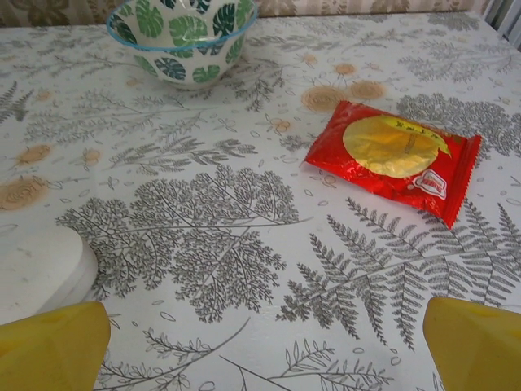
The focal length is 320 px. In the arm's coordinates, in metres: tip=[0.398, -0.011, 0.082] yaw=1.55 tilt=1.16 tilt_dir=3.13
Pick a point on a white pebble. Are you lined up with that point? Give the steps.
White pebble: at (40, 269)
Where the gripper would land if lowered straight down: (269, 371)
Offset right in the picture ~ -0.108 m
Offset up in the picture ~ 0.039 m
Picture right, in the arm's axes = (cos(yaw), sin(yaw)) = (cos(1.55), sin(1.55)) = (0.021, 1.000)
Picture up, in the arm's axes = (-sin(yaw), cos(yaw)) = (-1.000, 0.021)
Move = offset right * picture right + offset up * picture up = -0.108 * (0.021, 1.000) + 0.039 * (-1.000, 0.021) = (-0.041, -0.107) m
Goal = tip + move = (0.398, -0.011) + (-0.041, -0.107) = (0.357, -0.118) m
Length of the move = sqrt((-0.041)**2 + (-0.107)**2) = 0.115 m
Lined up (within 0.02 m)? 0.115 >= 0.02, so no
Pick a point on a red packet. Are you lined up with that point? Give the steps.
Red packet: at (391, 159)
Where the gripper would land if lowered straight down: (269, 371)
Offset right in the picture ~ 0.081 m
Offset up in the picture ~ 0.116 m
Picture right, in the arm's axes = (cos(yaw), sin(yaw)) = (cos(1.55), sin(1.55)) = (0.021, 1.000)
Picture up, in the arm's axes = (-sin(yaw), cos(yaw)) = (-1.000, 0.021)
Move = offset right * picture right + offset up * picture up = 0.081 * (0.021, 1.000) + 0.116 * (-1.000, 0.021) = (-0.114, 0.083) m
Goal = tip + move = (0.398, -0.011) + (-0.114, 0.083) = (0.284, 0.072) m
Length of the move = sqrt((-0.114)**2 + 0.083**2) = 0.141 m
Lined up (within 0.02 m)? 0.141 >= 0.02, so no
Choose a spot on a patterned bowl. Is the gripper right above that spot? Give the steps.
Patterned bowl: at (182, 37)
Where the gripper would land if lowered straight down: (269, 371)
Offset right in the picture ~ -0.078 m
Offset up in the picture ~ 0.289 m
Picture right, in the arm's axes = (cos(yaw), sin(yaw)) = (cos(1.55), sin(1.55)) = (0.021, 1.000)
Picture up, in the arm's axes = (-sin(yaw), cos(yaw)) = (-1.000, 0.021)
Move = offset right * picture right + offset up * picture up = -0.078 * (0.021, 1.000) + 0.289 * (-1.000, 0.021) = (-0.291, -0.072) m
Goal = tip + move = (0.398, -0.011) + (-0.291, -0.072) = (0.107, -0.083) m
Length of the move = sqrt((-0.291)**2 + (-0.072)**2) = 0.300 m
Lined up (within 0.02 m)? 0.300 >= 0.02, so no
